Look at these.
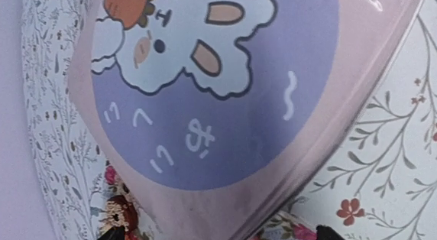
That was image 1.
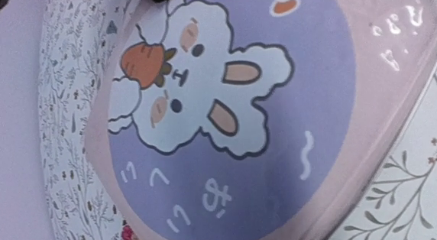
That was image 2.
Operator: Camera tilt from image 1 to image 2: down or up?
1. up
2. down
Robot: 1
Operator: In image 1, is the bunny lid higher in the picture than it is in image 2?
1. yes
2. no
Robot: 1
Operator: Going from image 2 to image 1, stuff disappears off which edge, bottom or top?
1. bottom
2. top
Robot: 2
